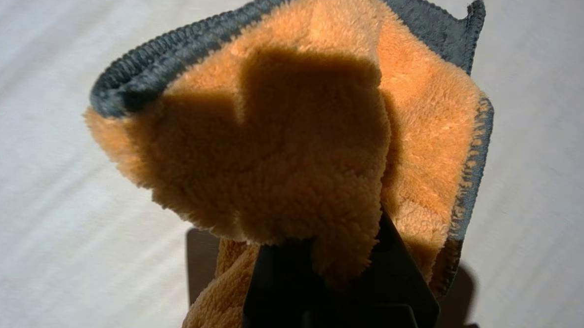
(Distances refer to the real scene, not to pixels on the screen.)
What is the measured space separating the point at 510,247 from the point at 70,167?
0.23 m

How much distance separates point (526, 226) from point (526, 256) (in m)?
0.02

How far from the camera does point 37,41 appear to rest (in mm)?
154

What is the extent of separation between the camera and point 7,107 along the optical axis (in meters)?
0.15

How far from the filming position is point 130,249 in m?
0.16

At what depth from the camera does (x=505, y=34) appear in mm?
170

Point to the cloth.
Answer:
(305,151)

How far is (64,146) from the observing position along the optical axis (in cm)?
15.6

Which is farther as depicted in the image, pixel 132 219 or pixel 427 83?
pixel 132 219

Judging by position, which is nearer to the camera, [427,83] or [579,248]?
[427,83]

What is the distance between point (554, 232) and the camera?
0.547 feet

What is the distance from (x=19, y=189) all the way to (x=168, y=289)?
0.285 ft

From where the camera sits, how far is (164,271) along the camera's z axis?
0.16m

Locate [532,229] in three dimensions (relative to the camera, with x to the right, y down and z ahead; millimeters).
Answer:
(127, 35, 166)

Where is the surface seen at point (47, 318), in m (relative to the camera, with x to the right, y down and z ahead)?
(-0.123, 0.078, 0.160)

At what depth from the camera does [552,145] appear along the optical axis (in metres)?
0.17

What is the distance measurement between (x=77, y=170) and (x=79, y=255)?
43 mm
